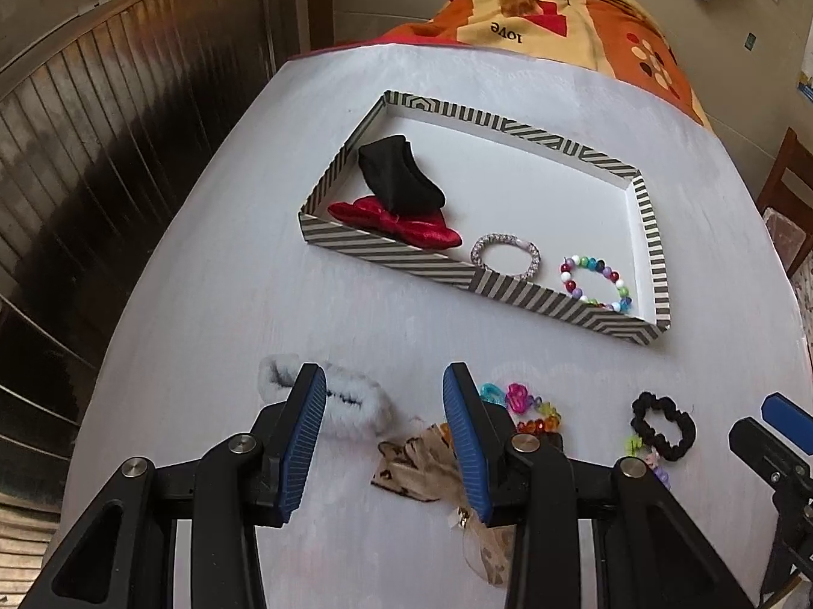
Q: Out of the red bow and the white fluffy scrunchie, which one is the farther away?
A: the red bow
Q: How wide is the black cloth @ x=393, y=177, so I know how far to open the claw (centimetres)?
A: about 4.7 cm
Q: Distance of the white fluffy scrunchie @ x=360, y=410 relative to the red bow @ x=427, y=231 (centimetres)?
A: about 14.2 cm
